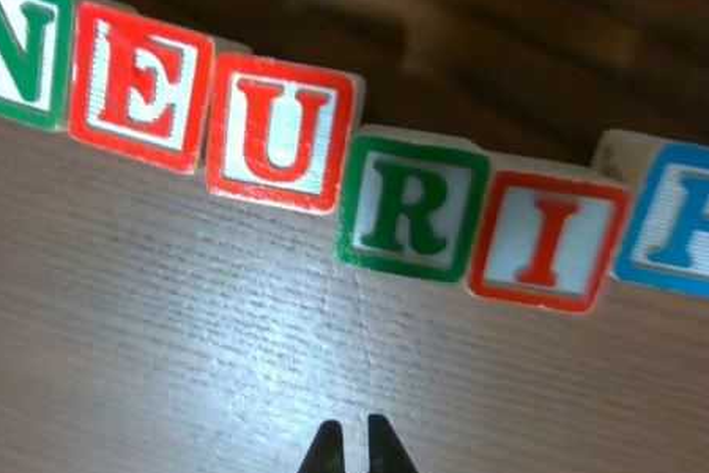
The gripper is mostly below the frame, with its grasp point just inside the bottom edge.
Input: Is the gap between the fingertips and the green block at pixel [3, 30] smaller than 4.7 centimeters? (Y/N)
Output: N
